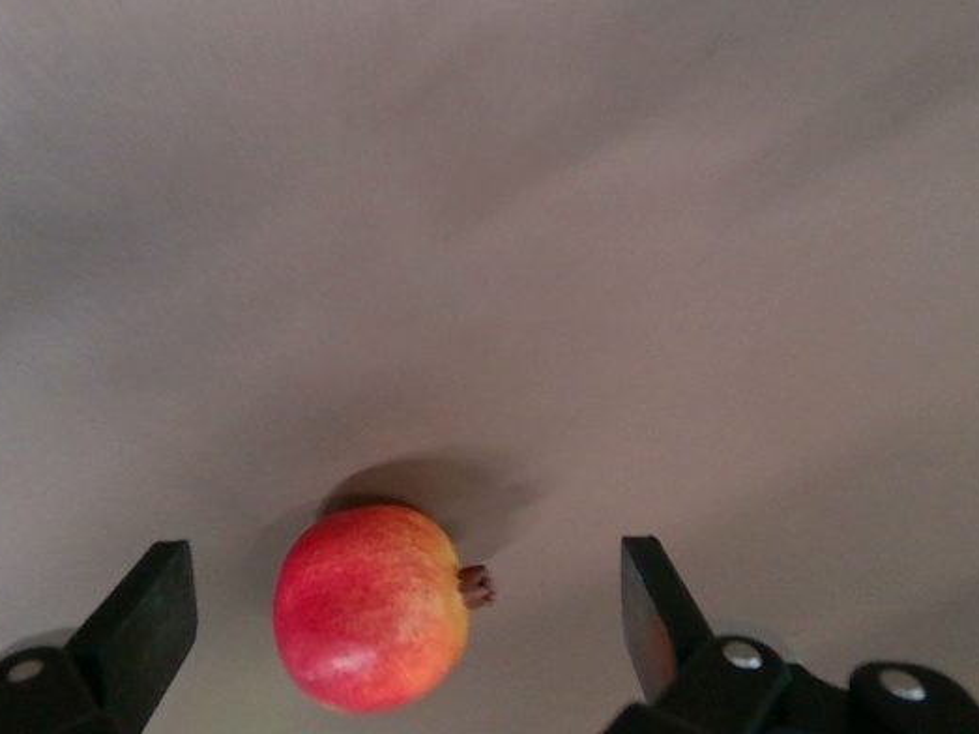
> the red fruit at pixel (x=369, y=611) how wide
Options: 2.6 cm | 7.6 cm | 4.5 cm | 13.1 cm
7.6 cm
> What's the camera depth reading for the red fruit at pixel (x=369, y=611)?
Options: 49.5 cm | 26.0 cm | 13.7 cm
26.0 cm
